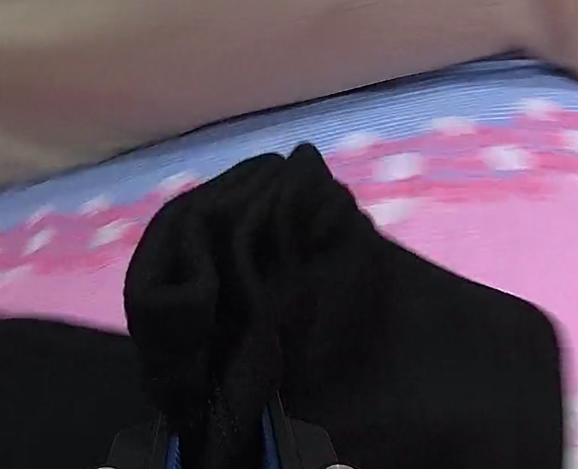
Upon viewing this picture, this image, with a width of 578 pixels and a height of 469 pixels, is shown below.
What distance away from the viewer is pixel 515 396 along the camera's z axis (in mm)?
209

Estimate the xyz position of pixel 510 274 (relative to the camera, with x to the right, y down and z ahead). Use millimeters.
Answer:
(153, 24, 288)

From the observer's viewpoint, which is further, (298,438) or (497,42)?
(497,42)

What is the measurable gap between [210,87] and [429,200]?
24.5 cm

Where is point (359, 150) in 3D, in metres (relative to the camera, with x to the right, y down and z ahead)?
(0.069, -0.081, 0.436)

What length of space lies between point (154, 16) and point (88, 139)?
0.724 ft

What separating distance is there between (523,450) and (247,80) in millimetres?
402

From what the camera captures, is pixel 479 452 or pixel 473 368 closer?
pixel 479 452

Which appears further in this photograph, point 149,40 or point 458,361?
point 149,40

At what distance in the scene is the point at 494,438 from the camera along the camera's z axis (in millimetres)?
190

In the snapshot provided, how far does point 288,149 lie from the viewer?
1.537 ft

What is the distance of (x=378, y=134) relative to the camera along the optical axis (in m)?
0.446

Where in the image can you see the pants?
[367, 372]

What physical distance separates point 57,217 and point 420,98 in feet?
1.435

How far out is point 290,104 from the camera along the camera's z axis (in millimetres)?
523

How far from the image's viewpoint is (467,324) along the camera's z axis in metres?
0.241

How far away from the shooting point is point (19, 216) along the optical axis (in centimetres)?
53.2

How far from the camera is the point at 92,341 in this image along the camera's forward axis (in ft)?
1.000
